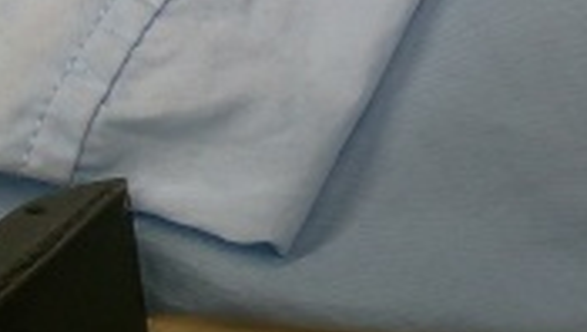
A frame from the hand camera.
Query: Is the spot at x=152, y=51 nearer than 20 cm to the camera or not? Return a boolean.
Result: true
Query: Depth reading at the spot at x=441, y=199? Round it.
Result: 9 cm
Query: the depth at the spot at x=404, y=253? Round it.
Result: 9 cm
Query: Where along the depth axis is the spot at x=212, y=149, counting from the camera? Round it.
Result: 9 cm
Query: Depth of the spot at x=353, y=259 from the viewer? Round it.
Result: 9 cm
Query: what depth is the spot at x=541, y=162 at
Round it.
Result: 9 cm
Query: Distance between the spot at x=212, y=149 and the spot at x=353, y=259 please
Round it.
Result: 2 cm
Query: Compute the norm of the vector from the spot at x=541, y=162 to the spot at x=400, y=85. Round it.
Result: 2 cm
